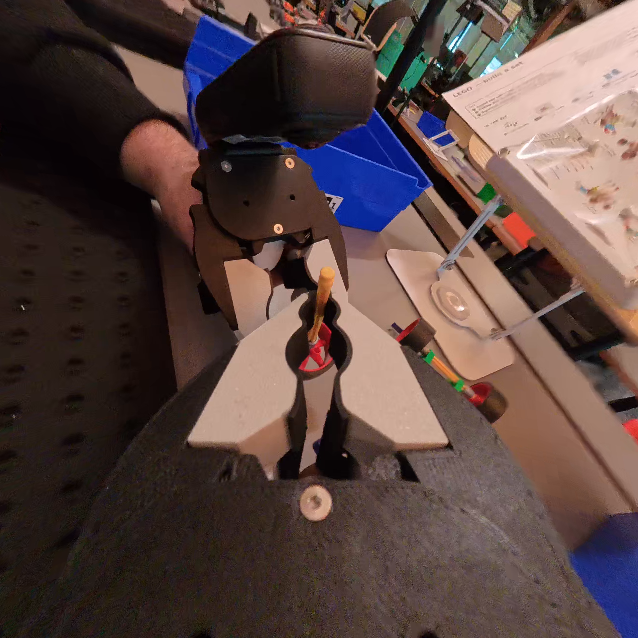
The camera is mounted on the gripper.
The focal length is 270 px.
camera-nearest of pixel (594, 14) and pixel (136, 308): pixel (136, 308)
proximity winner pixel (146, 228) vs pixel (478, 68): pixel (146, 228)
pixel (152, 6) z-depth: 41.9 centimetres
spatial distance pixel (136, 308) to pixel (594, 14): 869.4 centimetres
sensor-to-pixel (550, 229) distance: 27.6 centimetres
pixel (486, 347) distance to camera: 40.0 centimetres
